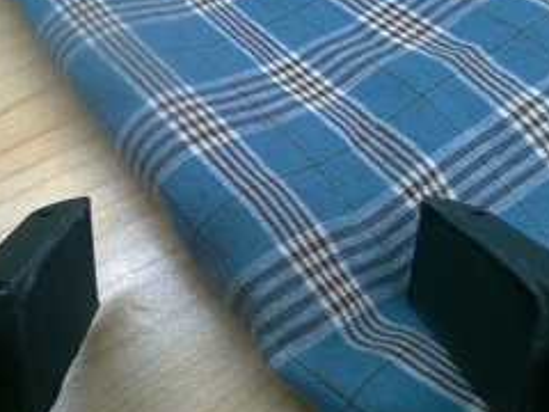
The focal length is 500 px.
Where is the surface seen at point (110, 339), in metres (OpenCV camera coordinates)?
(-0.035, 0.029, 0.103)

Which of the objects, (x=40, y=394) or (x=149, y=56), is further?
(x=149, y=56)

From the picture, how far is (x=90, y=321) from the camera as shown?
10.3 cm

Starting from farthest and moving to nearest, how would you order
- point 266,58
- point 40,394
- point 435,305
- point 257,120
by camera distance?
point 266,58 → point 257,120 → point 435,305 → point 40,394

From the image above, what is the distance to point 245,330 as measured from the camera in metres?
0.098

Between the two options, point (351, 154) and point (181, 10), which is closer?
point (351, 154)

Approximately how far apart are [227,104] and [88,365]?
6.5 cm

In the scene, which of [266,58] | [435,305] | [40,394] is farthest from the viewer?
[266,58]

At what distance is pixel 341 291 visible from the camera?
94 millimetres

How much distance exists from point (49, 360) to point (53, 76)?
102 millimetres

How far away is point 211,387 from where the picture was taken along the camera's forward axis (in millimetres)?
101

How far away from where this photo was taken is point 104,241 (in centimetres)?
11.6

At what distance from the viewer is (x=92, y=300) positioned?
3.99 inches

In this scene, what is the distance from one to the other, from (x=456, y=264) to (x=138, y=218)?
0.237ft

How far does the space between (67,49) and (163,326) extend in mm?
77

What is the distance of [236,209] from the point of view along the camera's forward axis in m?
0.095

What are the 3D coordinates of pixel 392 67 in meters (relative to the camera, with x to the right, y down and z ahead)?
(0.030, -0.036, 0.135)

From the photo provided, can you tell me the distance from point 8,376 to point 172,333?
46mm

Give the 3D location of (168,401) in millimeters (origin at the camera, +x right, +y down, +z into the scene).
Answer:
(-21, 39, 98)

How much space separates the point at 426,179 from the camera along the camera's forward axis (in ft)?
0.354

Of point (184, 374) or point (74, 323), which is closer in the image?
point (74, 323)

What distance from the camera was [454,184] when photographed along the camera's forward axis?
10.9 cm

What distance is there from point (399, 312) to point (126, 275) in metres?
0.059
